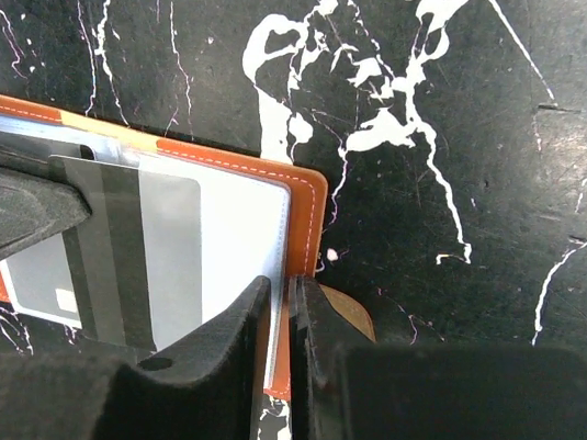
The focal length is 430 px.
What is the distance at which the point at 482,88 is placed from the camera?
4.19 inches

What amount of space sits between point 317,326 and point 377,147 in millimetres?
56

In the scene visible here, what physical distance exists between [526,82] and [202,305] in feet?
0.440

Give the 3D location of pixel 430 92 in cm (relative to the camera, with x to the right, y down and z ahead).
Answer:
(3.5, -3.3, 11.1)

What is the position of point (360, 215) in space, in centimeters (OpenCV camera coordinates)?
(2.1, -0.1, 13.5)

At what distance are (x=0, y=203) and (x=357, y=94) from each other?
0.118 m

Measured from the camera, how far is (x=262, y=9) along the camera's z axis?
0.117 m

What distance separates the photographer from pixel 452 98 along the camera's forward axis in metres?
0.110

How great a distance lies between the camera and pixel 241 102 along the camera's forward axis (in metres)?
0.131

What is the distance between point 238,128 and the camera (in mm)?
136

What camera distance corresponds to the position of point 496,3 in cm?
9.8

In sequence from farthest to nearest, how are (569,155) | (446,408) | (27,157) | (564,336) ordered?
1. (27,157)
2. (564,336)
3. (569,155)
4. (446,408)

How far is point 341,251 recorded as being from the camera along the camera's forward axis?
0.143m

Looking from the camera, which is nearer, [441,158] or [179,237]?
[441,158]

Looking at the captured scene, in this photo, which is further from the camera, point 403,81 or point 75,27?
point 75,27

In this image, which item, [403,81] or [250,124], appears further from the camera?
[250,124]

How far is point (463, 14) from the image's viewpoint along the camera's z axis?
0.331ft

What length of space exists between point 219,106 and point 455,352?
11.6cm

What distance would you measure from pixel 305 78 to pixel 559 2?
0.062 m

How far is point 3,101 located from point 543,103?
180mm

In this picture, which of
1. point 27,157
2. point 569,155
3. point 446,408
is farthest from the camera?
point 27,157

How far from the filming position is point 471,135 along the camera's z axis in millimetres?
112

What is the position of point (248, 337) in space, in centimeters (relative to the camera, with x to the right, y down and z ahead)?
(-1.1, 2.9, 10.7)
